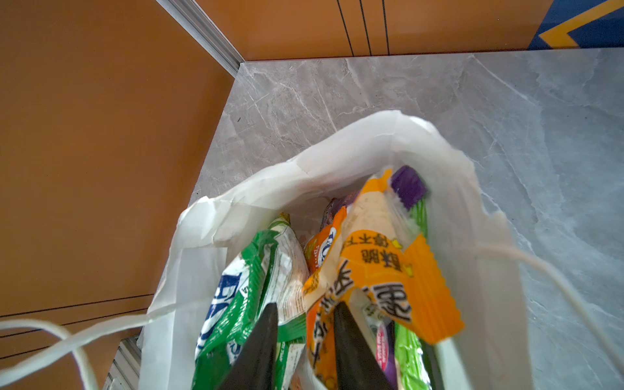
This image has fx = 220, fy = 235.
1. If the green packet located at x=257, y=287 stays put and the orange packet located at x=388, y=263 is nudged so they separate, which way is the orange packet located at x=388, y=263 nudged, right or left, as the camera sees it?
right
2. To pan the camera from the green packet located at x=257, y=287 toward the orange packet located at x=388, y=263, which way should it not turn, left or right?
left
